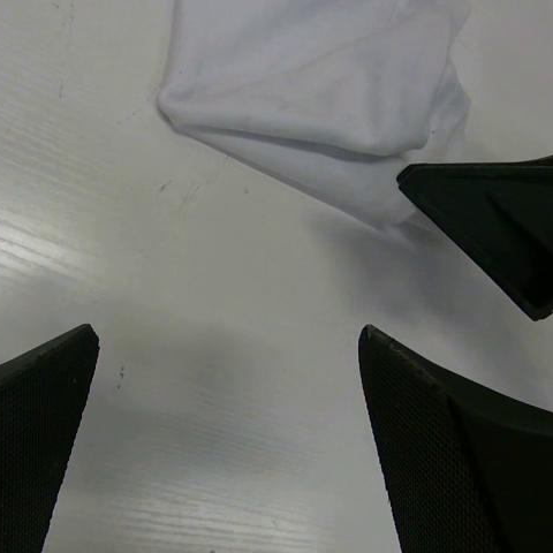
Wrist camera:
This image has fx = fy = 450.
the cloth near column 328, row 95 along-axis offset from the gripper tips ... 15.7 cm.
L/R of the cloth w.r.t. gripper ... Right.
